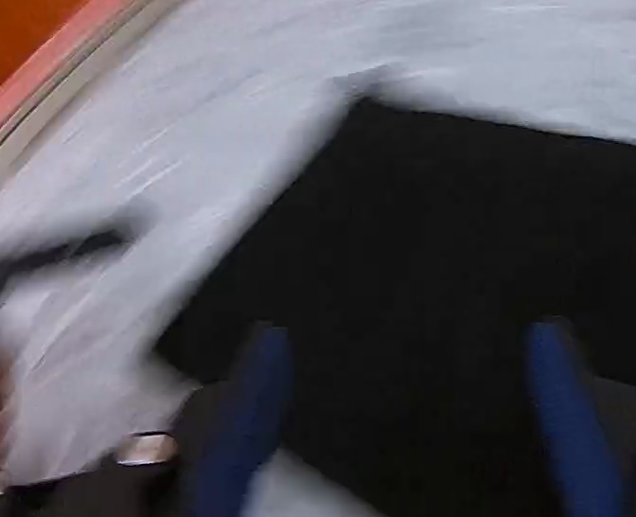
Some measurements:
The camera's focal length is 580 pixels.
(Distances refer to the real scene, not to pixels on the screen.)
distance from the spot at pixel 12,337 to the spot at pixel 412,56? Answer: 45.8 centimeters
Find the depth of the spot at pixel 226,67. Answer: 68.2 centimeters
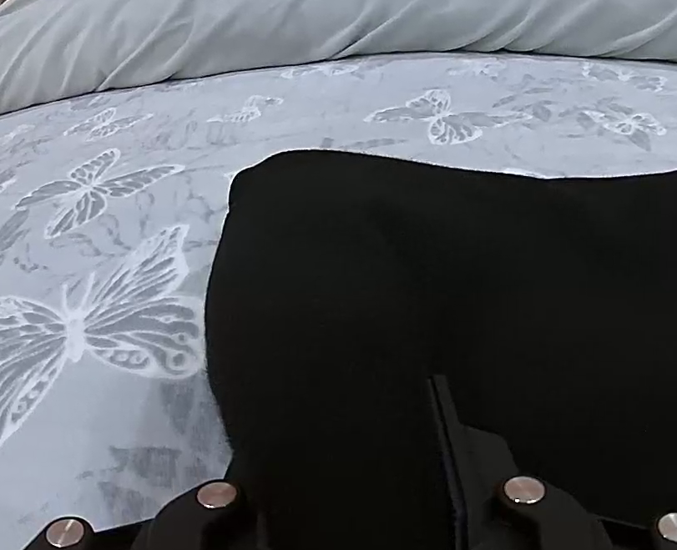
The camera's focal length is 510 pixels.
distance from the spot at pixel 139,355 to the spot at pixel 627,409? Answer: 19.9 centimeters
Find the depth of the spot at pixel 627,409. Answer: 13.9 centimeters
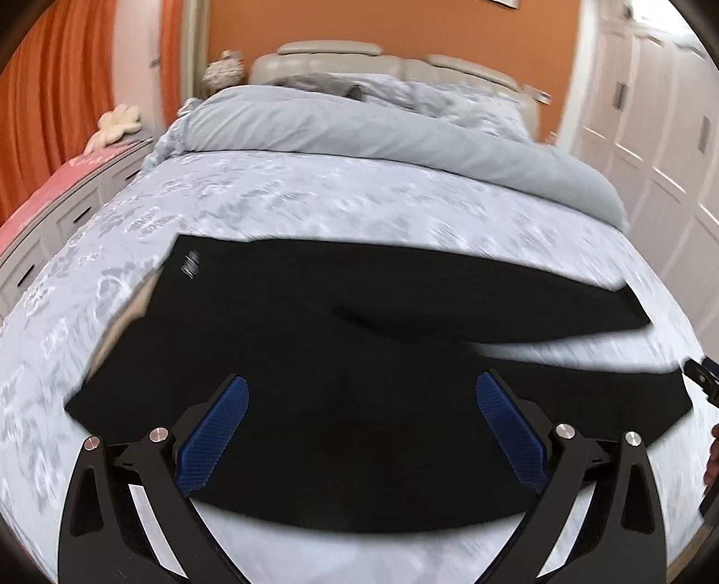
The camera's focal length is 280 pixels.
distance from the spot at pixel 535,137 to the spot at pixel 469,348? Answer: 186.0 centimeters
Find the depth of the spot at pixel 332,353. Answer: 26.0 centimeters
